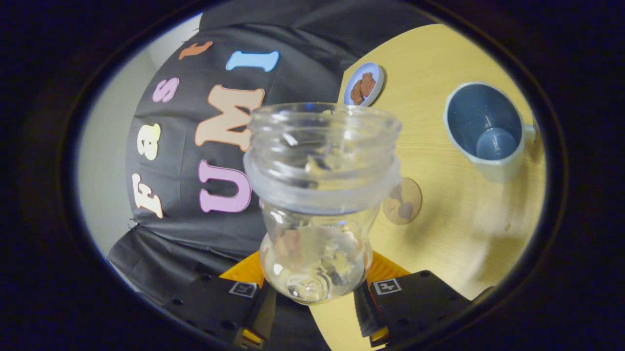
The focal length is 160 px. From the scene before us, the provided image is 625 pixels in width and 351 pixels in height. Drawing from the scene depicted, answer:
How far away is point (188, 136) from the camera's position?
59.0cm

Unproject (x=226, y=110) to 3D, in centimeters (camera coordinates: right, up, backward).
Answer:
(-43.1, 38.8, -60.6)

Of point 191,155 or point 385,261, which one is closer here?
point 385,261

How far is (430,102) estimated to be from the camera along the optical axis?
19.0 cm

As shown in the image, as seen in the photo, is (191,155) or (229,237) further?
(229,237)

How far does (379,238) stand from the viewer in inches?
10.97

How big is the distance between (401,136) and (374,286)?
29.8cm

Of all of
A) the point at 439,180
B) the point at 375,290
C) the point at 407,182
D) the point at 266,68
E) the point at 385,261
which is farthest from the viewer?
the point at 266,68

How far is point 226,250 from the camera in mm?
764

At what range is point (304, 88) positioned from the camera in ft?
2.125

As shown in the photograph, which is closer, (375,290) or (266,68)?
(375,290)

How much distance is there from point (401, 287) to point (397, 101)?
1.231ft

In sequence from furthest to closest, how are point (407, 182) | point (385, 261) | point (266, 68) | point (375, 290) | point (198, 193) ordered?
point (198, 193) → point (266, 68) → point (407, 182) → point (385, 261) → point (375, 290)

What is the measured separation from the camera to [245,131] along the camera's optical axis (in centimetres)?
65.9

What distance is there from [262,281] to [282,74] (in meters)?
0.865

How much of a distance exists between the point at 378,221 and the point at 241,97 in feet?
2.607

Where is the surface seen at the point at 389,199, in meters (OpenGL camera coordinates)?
(0.138, -0.039, -0.279)

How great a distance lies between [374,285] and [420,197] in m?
0.195

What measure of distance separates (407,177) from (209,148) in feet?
2.639

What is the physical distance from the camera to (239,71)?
0.551 meters

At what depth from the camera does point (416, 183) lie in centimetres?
22.4

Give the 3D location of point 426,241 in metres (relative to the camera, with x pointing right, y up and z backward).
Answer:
(0.160, -0.100, -0.178)

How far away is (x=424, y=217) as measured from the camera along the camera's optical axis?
194 mm
